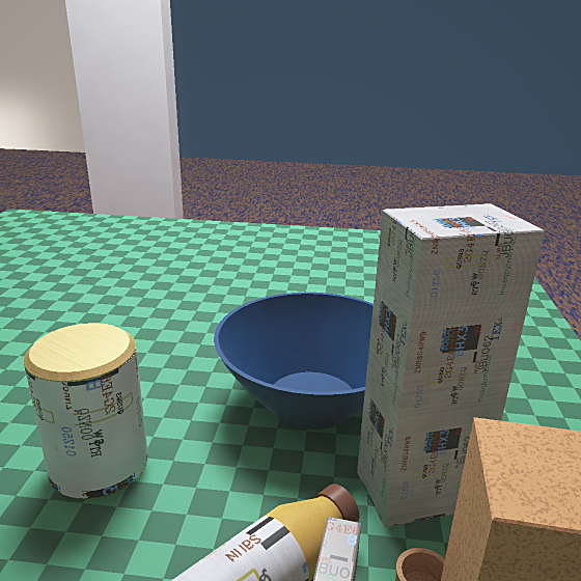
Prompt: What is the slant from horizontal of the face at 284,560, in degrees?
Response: 43

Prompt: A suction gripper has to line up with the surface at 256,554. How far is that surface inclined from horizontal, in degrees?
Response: 13

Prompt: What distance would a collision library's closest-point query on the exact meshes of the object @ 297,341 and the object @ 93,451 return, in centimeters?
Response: 6.6

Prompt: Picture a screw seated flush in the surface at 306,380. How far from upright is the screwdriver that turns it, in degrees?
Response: 0

